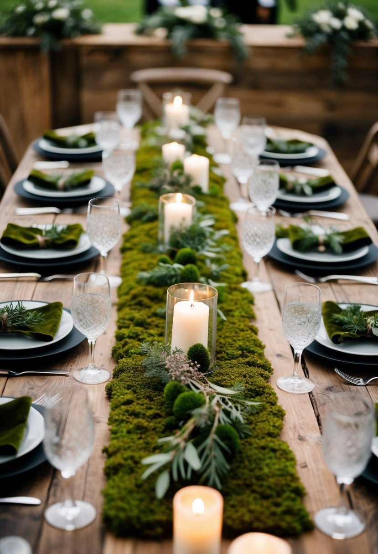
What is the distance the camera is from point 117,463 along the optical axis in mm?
1015

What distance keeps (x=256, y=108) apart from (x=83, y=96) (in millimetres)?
1173

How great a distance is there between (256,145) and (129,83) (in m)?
2.28

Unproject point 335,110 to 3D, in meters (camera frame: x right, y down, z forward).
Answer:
(1.01, -1.14, 4.64)

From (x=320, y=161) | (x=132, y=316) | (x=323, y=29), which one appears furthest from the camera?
(x=323, y=29)

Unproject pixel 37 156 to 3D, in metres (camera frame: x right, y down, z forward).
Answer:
(-0.61, -0.48, 2.71)

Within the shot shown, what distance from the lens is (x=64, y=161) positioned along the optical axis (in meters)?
2.65

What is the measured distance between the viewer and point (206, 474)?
968 mm

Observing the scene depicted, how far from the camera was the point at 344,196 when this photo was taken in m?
2.34

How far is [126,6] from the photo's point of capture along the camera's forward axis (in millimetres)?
8055

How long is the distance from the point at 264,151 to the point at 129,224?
2.82 ft

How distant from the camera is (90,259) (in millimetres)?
1826

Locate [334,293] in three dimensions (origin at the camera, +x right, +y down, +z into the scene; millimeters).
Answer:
(367, 41, 1698)

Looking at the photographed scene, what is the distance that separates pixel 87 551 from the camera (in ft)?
2.89

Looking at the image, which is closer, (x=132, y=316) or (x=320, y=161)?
(x=132, y=316)

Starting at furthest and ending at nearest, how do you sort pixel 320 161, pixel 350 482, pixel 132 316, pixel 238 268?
pixel 320 161 → pixel 238 268 → pixel 132 316 → pixel 350 482

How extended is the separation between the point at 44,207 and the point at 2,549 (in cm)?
148

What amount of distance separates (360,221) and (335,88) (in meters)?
2.68

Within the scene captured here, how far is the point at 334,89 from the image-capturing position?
15.0 feet

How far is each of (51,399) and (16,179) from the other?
1.64 m

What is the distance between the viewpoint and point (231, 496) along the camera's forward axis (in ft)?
3.15

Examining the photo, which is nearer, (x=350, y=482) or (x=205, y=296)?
(x=350, y=482)

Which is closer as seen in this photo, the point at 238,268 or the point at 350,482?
the point at 350,482
